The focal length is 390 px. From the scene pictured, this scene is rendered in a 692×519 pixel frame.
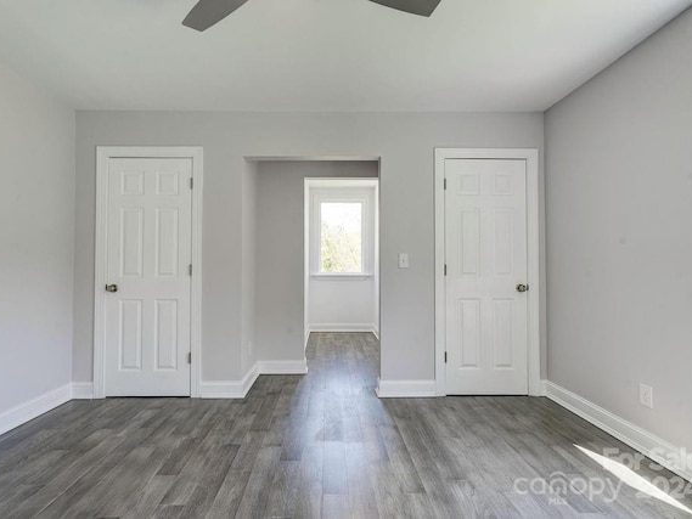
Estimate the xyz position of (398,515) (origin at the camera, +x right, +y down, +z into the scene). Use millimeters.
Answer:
(231, 1135, 1739)

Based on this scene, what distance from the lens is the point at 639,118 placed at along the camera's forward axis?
242 cm

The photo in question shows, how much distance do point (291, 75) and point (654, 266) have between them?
2595 mm

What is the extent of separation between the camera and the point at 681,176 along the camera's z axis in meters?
2.14

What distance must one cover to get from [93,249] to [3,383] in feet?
3.83

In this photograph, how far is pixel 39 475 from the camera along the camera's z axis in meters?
2.05

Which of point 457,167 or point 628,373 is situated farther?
point 457,167

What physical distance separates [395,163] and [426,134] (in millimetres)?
370

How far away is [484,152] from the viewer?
3.43 m

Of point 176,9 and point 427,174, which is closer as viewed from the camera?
point 176,9

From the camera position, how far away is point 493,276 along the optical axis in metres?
3.43

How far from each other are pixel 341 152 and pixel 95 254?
89.1 inches

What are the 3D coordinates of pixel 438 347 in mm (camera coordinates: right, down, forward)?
(792, 752, 3380)

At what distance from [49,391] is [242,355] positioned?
147cm

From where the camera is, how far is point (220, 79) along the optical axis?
2.80 m

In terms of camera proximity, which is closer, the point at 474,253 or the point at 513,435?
the point at 513,435

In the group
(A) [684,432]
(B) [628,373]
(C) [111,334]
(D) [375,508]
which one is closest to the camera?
(D) [375,508]

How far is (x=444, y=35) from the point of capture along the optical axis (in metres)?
2.30

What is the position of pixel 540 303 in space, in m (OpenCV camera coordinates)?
(1.68, 0.38, 3.41)

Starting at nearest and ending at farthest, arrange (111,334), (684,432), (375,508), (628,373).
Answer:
(375,508) < (684,432) < (628,373) < (111,334)

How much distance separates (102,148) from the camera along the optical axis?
3310 millimetres

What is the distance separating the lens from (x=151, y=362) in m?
3.30

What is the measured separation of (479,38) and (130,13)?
77.0 inches
